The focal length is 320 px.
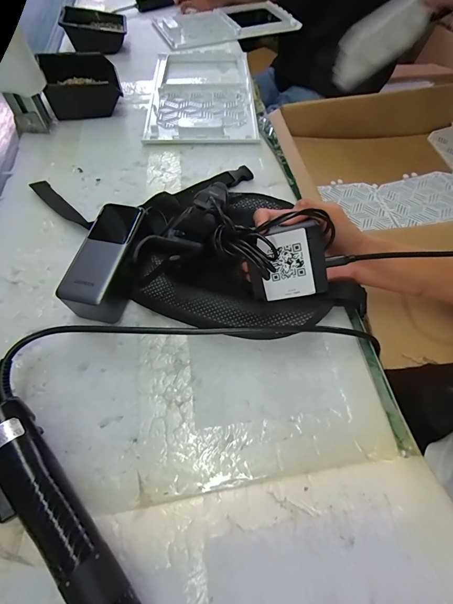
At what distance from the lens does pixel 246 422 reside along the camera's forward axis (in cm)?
30.0

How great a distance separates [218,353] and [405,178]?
22.90 inches

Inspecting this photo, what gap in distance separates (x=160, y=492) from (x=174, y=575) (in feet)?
0.18

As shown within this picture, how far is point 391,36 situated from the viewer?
1.848 feet

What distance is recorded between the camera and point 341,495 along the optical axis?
0.26 metres

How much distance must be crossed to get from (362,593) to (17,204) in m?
0.57

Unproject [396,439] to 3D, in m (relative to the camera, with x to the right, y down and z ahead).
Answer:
(0.156, 0.126, 0.293)

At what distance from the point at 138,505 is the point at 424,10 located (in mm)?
818

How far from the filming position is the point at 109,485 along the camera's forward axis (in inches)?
10.76

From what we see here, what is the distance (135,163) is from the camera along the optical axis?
20.36 inches

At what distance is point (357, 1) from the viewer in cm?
105.2

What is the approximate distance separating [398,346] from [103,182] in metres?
0.48

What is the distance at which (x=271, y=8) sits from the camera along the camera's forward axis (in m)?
0.96

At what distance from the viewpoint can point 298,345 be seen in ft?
1.12

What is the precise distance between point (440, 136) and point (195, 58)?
0.63 m

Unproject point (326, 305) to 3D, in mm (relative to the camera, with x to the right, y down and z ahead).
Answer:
(105, 4, 335)

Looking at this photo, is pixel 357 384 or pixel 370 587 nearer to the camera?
pixel 370 587

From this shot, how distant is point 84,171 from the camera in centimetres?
50.5

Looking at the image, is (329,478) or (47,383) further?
(47,383)

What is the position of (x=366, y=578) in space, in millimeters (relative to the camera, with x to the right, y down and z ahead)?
(104, 205, 237)

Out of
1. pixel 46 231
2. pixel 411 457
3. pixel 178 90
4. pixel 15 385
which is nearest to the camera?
pixel 411 457

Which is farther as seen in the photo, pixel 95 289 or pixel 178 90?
pixel 178 90

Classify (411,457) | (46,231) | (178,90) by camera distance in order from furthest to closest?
(178,90) > (46,231) > (411,457)
